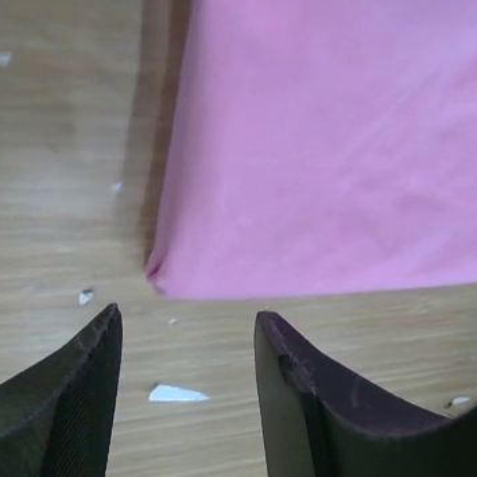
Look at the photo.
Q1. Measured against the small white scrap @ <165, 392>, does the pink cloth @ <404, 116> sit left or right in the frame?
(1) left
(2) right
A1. (2) right

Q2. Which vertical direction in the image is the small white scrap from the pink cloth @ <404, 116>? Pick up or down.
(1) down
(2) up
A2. (1) down

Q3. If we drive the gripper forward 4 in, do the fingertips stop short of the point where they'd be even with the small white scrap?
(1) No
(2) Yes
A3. (1) No

